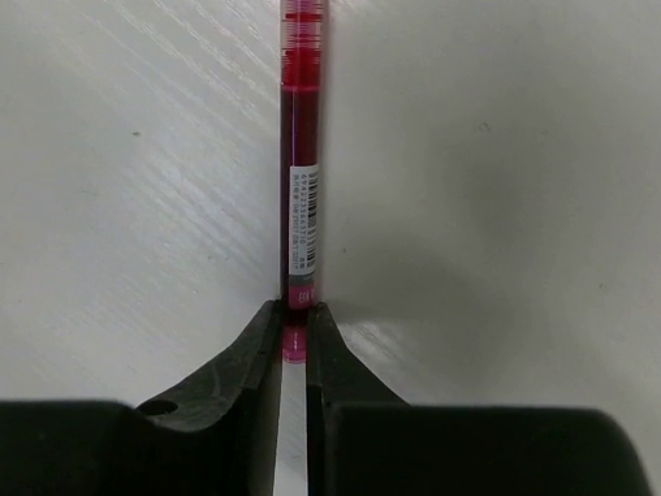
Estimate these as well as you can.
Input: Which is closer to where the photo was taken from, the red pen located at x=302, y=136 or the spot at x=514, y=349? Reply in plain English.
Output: In the depth comparison of the red pen located at x=302, y=136 and the spot at x=514, y=349, the closer one is the red pen located at x=302, y=136.
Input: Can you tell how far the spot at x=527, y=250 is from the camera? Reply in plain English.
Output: Judging by eye, the spot at x=527, y=250 is 5.3 inches from the camera.
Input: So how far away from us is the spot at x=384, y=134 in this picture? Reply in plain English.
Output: The spot at x=384, y=134 lies at roughly 5.0 inches from the camera.
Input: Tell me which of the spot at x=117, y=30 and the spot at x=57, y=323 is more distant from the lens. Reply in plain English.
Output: Comparing the spot at x=117, y=30 with the spot at x=57, y=323, the object at greater depth is the spot at x=57, y=323.
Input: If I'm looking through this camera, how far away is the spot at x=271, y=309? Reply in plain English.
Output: The spot at x=271, y=309 sits 5.4 inches from the camera.
